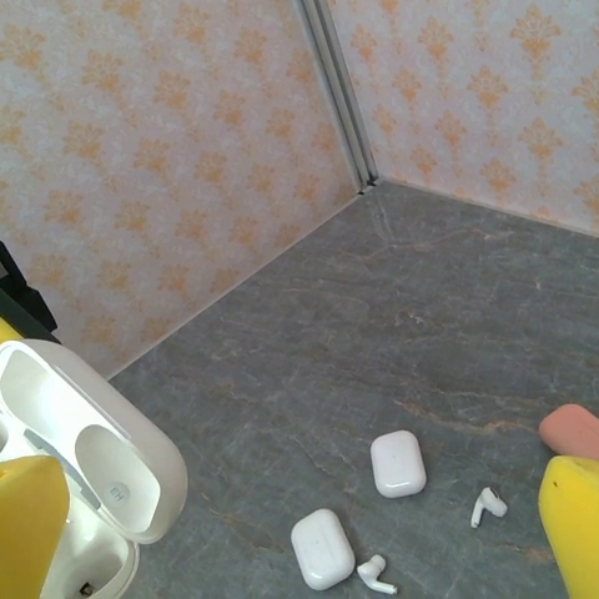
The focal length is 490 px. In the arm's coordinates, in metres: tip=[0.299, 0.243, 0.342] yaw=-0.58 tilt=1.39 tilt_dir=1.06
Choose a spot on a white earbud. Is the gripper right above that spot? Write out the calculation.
White earbud: pixel (370, 570)
Going straight down, the gripper lands: below the picture
Offset right in the picture ~ -0.059 m
Offset up in the picture ~ 0.117 m
Picture right, in the arm's axes = (cos(yaw), sin(yaw)) = (cos(-0.58), sin(-0.58)) = (0.836, -0.548)
Picture up, in the arm's axes = (-sin(yaw), cos(yaw)) = (0.548, 0.836)
Move = offset right * picture right + offset up * picture up = -0.059 * (0.836, -0.548) + 0.117 * (0.548, 0.836) = (0.015, 0.130) m
Target = tip + move = (0.299, 0.243) + (0.015, 0.130) = (0.314, 0.373) m
Length of the move = sqrt(0.015**2 + 0.130**2) = 0.131 m
Lined up (within 0.02 m)? 0.131 >= 0.02, so no
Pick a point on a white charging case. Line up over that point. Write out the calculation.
White charging case: pixel (60, 411)
Going straight down, the gripper lands: below the picture
Offset right in the picture ~ -0.053 m
Offset up in the picture ~ 0.018 m
Picture right, in the arm's axes = (cos(yaw), sin(yaw)) = (cos(-0.58), sin(-0.58)) = (0.836, -0.548)
Picture up, in the arm's axes = (-sin(yaw), cos(yaw)) = (0.548, 0.836)
Move = offset right * picture right + offset up * picture up = -0.053 * (0.836, -0.548) + 0.018 * (0.548, 0.836) = (-0.034, 0.044) m
Target = tip + move = (0.299, 0.243) + (-0.034, 0.044) = (0.265, 0.287) m
Length of the move = sqrt((-0.034)**2 + 0.044**2) = 0.056 m
Lined up before moving (within 0.02 m)? 0.056 >= 0.02, so no
